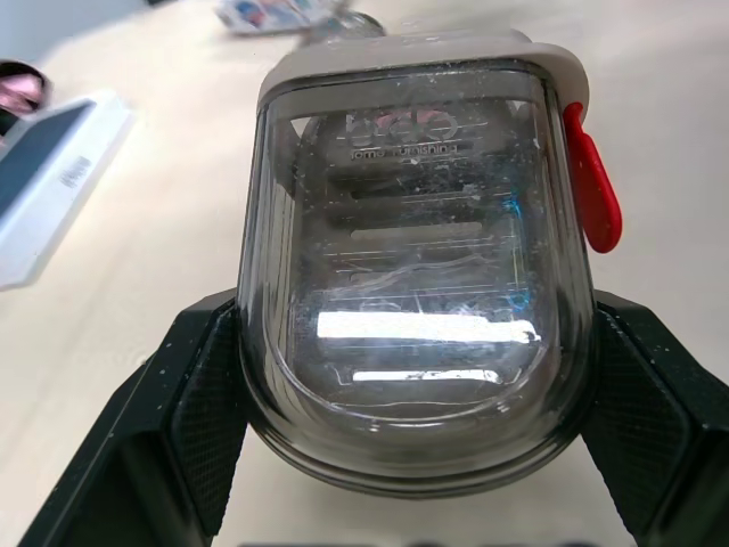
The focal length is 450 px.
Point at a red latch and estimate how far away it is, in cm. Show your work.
Pixel: (595, 184)
Edge pixels: (568, 103), (610, 250)
Size in pixels = sqrt((610 - 568)^2 + (250 - 103)^2) = 153 px
Actual size ≈ 3.2 cm
Distance from the camera = focal length * actual size / size in pixels = 450 * 3.2 / 153 = 9.4 cm
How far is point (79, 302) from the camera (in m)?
0.23
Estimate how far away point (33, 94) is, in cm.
38.0
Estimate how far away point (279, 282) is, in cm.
8.2
